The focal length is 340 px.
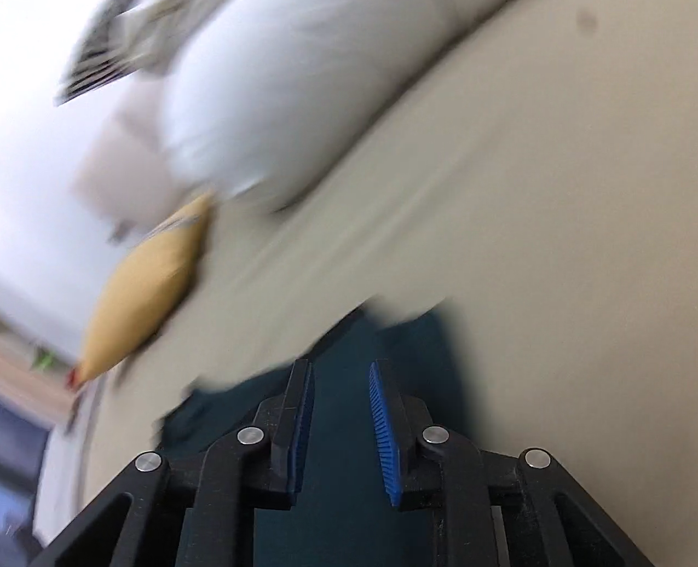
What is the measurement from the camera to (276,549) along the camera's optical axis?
0.14 metres

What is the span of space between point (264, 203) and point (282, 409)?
1.003 ft

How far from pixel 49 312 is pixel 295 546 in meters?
2.20

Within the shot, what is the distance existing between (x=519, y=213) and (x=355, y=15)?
25.8 centimetres

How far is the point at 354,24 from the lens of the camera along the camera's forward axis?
257 millimetres

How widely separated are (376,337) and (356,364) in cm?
1.8

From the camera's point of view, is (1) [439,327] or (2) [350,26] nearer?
(1) [439,327]

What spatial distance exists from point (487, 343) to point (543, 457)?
0.07 meters

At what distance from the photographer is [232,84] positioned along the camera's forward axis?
0.878ft

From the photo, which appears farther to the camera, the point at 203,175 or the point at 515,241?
the point at 203,175

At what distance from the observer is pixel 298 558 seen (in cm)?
12.5

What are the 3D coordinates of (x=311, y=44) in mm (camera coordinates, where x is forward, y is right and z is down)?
(259, -34, -227)

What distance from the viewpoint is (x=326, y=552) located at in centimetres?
11.9

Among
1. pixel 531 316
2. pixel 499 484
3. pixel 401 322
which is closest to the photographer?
pixel 499 484

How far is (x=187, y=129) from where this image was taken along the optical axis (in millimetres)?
289

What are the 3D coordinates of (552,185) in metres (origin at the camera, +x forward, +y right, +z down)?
(0.145, 0.106, -0.050)

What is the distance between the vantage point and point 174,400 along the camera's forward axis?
31.0cm

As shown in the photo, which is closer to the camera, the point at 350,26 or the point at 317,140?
the point at 350,26

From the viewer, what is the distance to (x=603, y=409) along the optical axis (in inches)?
3.39

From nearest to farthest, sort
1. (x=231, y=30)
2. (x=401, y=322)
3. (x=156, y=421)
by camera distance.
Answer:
1. (x=401, y=322)
2. (x=231, y=30)
3. (x=156, y=421)

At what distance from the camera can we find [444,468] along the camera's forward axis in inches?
2.65

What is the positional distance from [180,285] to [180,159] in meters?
0.27

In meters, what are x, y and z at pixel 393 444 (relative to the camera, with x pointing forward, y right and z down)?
(0.077, 0.012, 0.040)
